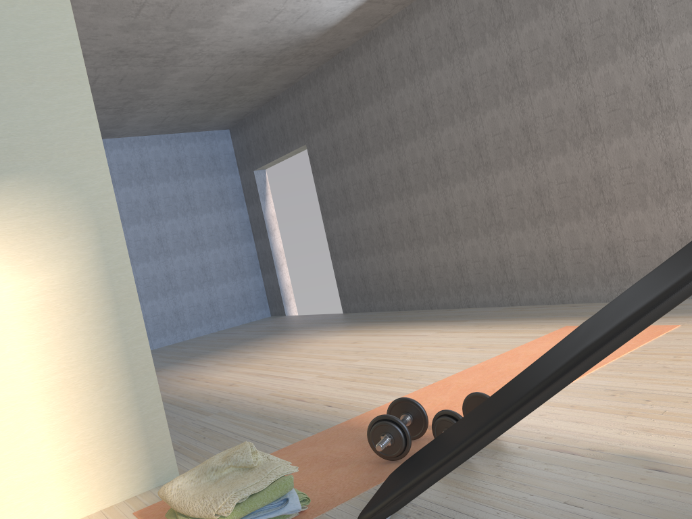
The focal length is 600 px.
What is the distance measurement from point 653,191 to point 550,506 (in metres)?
2.90

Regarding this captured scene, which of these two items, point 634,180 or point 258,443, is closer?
point 258,443

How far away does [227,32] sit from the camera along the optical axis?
5038mm

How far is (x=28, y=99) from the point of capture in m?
2.38

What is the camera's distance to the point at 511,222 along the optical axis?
16.0ft

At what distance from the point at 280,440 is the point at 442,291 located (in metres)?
3.20

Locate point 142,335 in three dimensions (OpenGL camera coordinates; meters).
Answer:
(-0.86, -0.32, -2.54)

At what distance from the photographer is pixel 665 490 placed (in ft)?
5.27

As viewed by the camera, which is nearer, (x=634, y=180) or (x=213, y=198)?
(x=634, y=180)

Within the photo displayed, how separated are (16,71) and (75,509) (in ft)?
5.68

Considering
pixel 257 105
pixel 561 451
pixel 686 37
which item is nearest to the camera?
pixel 561 451

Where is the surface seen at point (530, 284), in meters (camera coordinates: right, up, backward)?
(1.49, -0.20, -4.84)

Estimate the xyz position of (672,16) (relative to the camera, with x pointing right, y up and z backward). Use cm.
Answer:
(197, 146, -361)

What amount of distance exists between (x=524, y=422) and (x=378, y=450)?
61cm

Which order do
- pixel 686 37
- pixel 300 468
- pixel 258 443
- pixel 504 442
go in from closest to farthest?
pixel 504 442
pixel 300 468
pixel 258 443
pixel 686 37

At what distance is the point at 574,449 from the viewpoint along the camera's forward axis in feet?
6.52

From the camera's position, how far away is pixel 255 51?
223 inches

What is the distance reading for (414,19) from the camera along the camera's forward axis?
17.4 ft

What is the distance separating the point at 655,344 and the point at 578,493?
1.59 meters

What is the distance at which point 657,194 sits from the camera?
389 centimetres

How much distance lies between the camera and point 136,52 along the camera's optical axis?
504 cm

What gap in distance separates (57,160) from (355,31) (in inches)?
155

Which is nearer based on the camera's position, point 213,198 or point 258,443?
point 258,443
